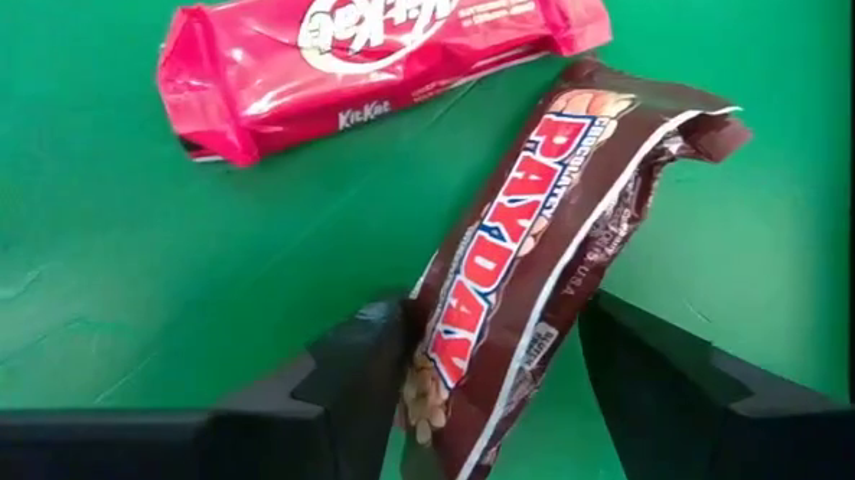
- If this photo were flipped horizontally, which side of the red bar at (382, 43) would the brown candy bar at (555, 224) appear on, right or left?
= left
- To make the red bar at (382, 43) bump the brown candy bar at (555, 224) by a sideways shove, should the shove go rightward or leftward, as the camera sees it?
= rightward
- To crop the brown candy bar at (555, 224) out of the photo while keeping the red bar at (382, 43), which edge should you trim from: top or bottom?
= bottom
